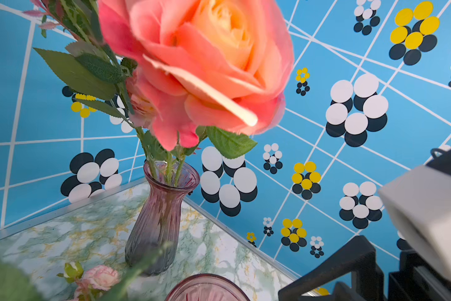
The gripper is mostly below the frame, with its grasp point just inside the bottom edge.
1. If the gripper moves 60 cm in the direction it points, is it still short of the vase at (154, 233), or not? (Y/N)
N
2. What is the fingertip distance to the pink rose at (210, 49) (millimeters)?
95 mm
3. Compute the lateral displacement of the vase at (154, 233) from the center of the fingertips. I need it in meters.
0.135 m to the left
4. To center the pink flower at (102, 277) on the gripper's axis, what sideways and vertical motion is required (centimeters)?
20.0 cm to the left, 20.3 cm down
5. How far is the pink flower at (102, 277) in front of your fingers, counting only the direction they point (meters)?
0.169 m
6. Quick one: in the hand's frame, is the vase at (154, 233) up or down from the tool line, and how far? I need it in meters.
0.183 m down
